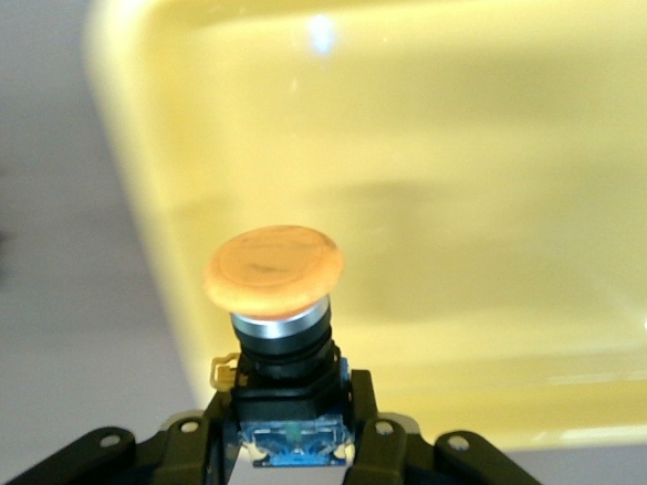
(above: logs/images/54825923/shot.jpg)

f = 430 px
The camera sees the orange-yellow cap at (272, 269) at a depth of 12.0 centimeters.
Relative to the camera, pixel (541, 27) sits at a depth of 17.6 centimeters.
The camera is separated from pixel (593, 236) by 22.0 centimeters.
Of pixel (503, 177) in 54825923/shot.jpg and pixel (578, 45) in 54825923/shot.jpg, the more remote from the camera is pixel (503, 177) in 54825923/shot.jpg.
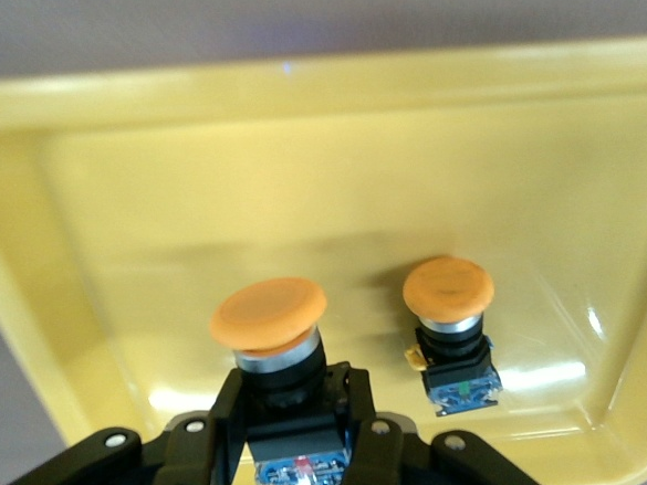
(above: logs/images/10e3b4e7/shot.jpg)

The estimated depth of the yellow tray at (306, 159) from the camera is 17.9 centimeters.
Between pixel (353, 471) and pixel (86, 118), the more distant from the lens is pixel (86, 118).
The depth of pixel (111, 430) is 11.3 centimeters.
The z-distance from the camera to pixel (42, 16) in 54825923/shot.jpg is 17.6 centimeters.
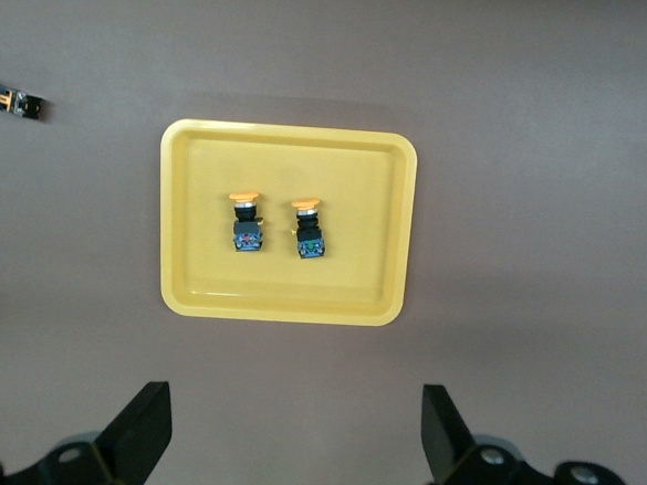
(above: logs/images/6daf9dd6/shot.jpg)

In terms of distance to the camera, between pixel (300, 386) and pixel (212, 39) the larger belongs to pixel (300, 386).
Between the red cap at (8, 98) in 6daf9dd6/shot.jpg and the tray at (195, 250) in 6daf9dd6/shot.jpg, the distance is 30.0 centimeters.
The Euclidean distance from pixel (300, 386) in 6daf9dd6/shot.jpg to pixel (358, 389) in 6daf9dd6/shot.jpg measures 8.9 centimeters.
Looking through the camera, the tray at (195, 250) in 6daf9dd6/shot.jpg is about 60.7 centimeters away.
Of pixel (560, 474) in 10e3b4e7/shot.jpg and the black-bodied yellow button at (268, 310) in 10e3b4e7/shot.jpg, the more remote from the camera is pixel (560, 474) in 10e3b4e7/shot.jpg.
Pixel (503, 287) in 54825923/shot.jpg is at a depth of 23.5 centimeters.
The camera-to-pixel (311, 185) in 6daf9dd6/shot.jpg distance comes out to 59.3 centimeters.
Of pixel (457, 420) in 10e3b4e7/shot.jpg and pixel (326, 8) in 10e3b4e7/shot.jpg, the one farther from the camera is pixel (457, 420) in 10e3b4e7/shot.jpg.
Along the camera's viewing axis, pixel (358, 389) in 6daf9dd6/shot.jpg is 64.7 centimeters out.
